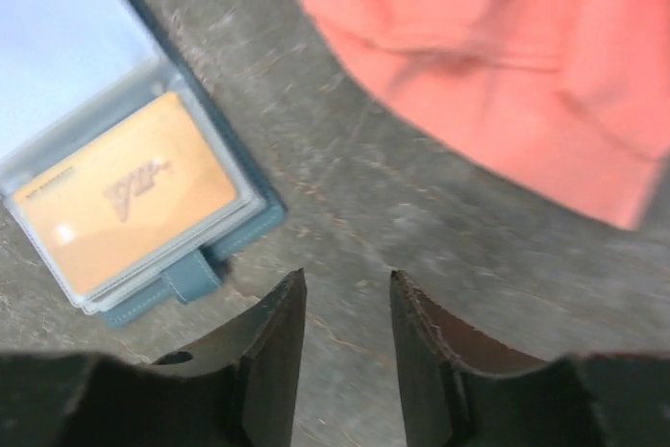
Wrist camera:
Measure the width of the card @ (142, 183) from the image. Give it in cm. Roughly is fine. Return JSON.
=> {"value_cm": 5}
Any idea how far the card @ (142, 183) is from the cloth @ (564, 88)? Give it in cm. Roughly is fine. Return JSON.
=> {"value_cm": 19}
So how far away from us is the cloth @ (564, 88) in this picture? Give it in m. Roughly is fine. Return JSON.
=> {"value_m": 0.19}
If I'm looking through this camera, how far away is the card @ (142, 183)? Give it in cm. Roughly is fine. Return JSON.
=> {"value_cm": 18}
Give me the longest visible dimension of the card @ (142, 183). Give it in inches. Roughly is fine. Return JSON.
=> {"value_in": 3}
